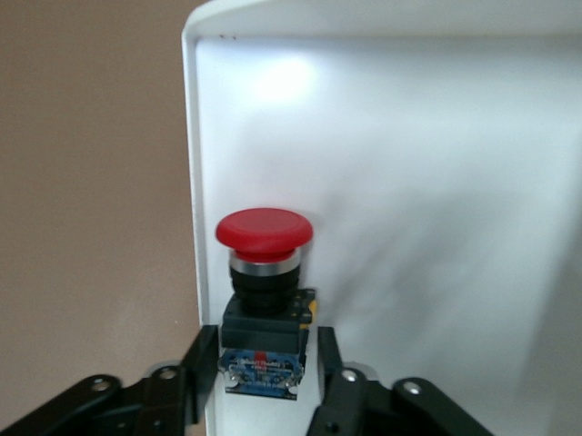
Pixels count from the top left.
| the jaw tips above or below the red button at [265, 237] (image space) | below |
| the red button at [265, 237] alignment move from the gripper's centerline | 0.0 cm left / 5.6 cm up |
